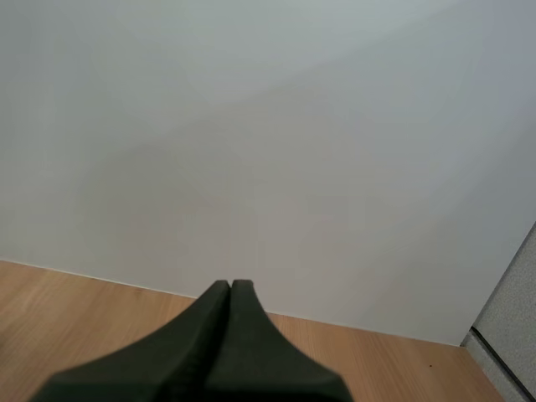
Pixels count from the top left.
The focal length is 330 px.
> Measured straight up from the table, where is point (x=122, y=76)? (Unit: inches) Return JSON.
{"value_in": 11.5}
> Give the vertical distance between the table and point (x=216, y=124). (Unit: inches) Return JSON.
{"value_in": 10.4}
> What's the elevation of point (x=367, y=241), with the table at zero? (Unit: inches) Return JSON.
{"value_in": 5.9}
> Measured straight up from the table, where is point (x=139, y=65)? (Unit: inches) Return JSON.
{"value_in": 12.1}
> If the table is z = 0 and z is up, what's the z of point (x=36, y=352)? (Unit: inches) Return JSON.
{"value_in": 0.0}
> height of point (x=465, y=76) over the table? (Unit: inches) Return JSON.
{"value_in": 15.4}
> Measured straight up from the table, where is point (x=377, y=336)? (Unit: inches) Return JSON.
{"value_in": 0.0}
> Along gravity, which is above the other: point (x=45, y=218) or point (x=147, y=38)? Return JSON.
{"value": "point (x=147, y=38)"}
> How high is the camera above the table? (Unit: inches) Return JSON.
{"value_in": 13.5}
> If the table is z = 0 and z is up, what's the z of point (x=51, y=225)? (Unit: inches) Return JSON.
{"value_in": 3.0}
